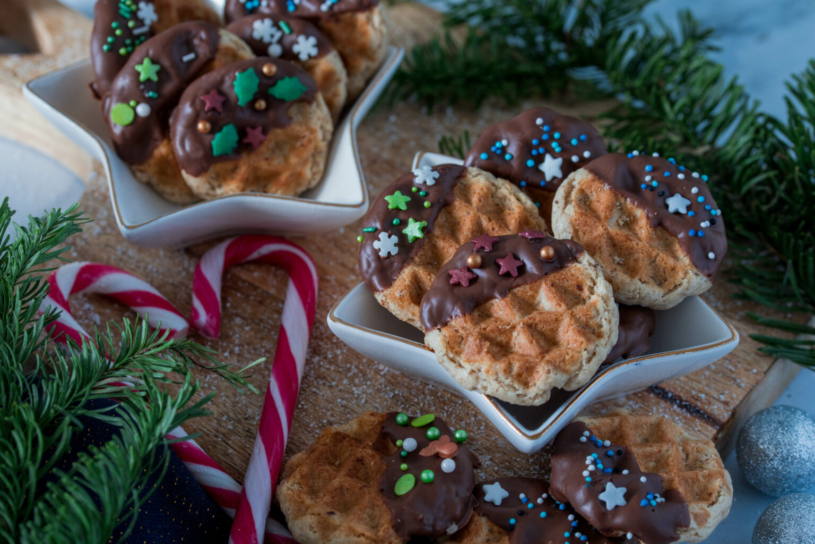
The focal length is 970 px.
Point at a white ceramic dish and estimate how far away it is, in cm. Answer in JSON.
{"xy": [536, 424], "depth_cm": 28.7}
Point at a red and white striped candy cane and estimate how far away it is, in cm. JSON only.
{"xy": [112, 289], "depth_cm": 33.0}
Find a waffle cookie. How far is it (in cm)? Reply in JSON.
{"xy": [519, 315], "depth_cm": 27.0}
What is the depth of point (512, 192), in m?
0.303
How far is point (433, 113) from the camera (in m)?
0.413
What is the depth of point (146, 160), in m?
0.335
